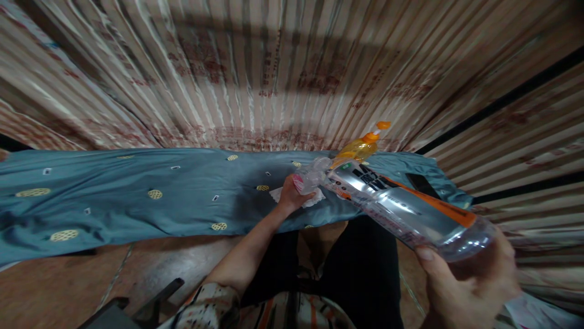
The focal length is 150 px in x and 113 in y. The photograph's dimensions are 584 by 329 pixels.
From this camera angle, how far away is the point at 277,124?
1.029 metres

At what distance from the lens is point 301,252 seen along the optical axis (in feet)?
2.299

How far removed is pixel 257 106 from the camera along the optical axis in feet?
2.944

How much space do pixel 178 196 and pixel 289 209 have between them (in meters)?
0.325

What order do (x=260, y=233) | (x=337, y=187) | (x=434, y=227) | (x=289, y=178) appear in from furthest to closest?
1. (x=289, y=178)
2. (x=260, y=233)
3. (x=337, y=187)
4. (x=434, y=227)

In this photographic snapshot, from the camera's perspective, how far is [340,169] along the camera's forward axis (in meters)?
0.229

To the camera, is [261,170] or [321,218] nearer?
[321,218]

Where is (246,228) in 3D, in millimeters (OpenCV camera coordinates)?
(-104, 207, 377)

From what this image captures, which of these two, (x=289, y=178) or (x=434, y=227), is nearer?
(x=434, y=227)

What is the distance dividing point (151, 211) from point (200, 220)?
5.04 inches

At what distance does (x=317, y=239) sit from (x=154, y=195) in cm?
77.0

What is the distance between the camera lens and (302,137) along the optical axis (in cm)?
107.9

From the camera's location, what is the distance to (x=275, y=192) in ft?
1.515

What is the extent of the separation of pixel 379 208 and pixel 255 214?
0.312m

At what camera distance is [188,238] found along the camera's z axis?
0.709m

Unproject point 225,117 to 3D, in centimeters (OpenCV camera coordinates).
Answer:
(-39.4, -43.3, 93.3)

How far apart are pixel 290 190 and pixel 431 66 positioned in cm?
112.1

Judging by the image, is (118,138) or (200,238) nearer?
(200,238)

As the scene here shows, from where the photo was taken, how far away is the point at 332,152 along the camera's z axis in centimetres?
63.3

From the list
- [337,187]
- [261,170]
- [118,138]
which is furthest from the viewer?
[118,138]

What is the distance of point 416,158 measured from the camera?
0.659m

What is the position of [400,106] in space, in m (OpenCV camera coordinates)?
(0.717, -0.520, 0.927)

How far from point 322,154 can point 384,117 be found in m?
0.729
